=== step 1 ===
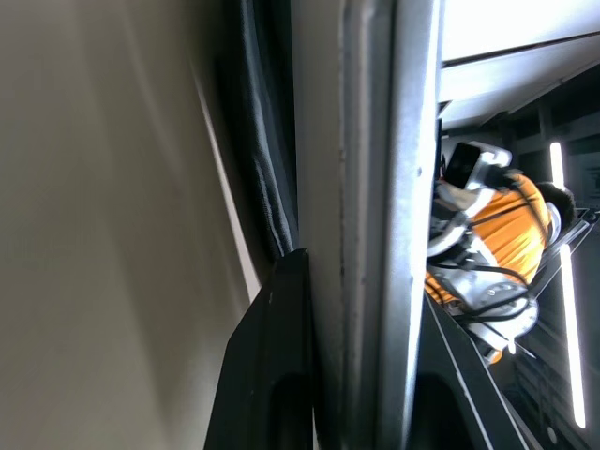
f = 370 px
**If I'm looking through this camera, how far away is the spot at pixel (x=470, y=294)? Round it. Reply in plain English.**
The spot at pixel (x=470, y=294) appears at a camera distance of 0.37 m.

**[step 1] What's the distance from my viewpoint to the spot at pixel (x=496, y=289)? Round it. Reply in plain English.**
From the look of it, the spot at pixel (x=496, y=289) is 0.37 m from the camera.

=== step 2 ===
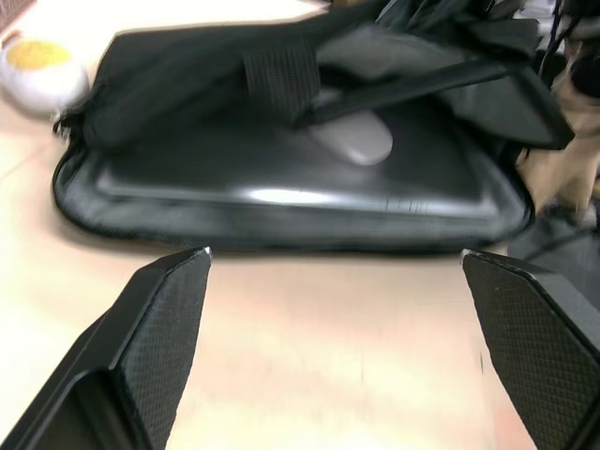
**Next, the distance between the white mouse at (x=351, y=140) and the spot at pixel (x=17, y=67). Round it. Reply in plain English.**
The actual distance between the white mouse at (x=351, y=140) and the spot at pixel (x=17, y=67) is close to 0.31 m.

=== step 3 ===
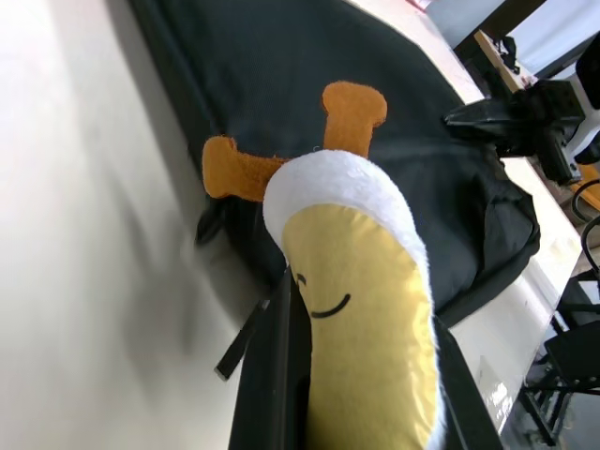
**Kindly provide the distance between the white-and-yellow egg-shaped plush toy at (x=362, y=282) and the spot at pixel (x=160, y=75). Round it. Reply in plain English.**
The estimated distance from the spot at pixel (x=160, y=75) to the white-and-yellow egg-shaped plush toy at (x=362, y=282) is 0.18 m.

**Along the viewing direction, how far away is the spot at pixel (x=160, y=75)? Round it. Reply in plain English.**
The camera is separated from the spot at pixel (x=160, y=75) by 0.19 m.

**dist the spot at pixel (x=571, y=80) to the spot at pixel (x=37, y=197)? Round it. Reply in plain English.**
The spot at pixel (x=37, y=197) lies at a distance from the spot at pixel (x=571, y=80) of about 0.36 m.

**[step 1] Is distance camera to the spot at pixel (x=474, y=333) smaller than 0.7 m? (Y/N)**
Y

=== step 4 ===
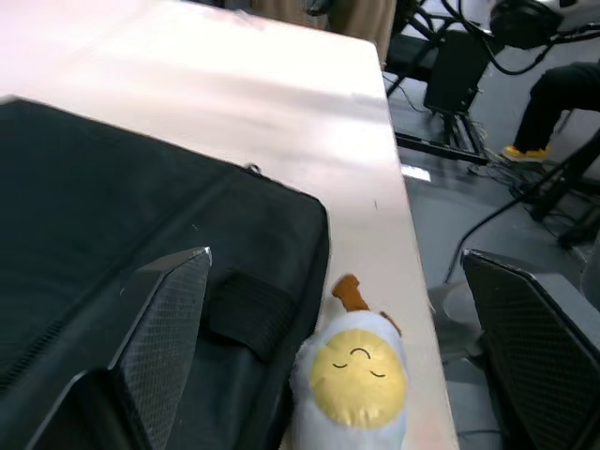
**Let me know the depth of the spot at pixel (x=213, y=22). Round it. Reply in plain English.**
From the look of it, the spot at pixel (x=213, y=22) is 0.64 m from the camera.

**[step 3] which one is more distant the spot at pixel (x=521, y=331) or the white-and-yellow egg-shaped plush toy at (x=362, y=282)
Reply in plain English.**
Comparing how far the spot at pixel (x=521, y=331) and the white-and-yellow egg-shaped plush toy at (x=362, y=282) are from the camera, the farther is the spot at pixel (x=521, y=331).

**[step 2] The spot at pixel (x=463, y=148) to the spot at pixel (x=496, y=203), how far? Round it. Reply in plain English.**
The distance from the spot at pixel (x=463, y=148) to the spot at pixel (x=496, y=203) is 0.05 m.

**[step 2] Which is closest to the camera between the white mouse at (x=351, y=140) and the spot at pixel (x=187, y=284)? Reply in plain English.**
Of the white mouse at (x=351, y=140) and the spot at pixel (x=187, y=284), nearest the camera position is the spot at pixel (x=187, y=284).

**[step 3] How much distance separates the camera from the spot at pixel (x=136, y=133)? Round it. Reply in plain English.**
From the lens, the spot at pixel (x=136, y=133) is about 0.17 m away.

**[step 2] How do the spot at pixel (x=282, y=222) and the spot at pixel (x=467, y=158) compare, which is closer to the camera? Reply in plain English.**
For the spot at pixel (x=282, y=222) versus the spot at pixel (x=467, y=158), closer to the camera is the spot at pixel (x=282, y=222).

